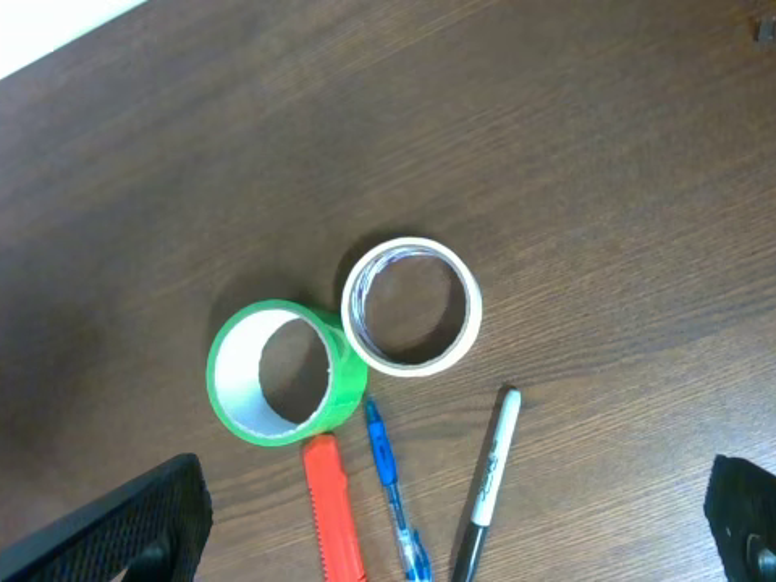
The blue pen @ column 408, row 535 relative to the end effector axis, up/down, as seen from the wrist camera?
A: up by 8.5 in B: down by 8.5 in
B
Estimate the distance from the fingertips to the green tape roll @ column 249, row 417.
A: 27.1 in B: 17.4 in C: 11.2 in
C
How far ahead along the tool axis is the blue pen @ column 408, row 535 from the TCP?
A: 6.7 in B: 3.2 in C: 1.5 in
A
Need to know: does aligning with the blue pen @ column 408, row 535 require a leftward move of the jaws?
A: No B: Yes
B
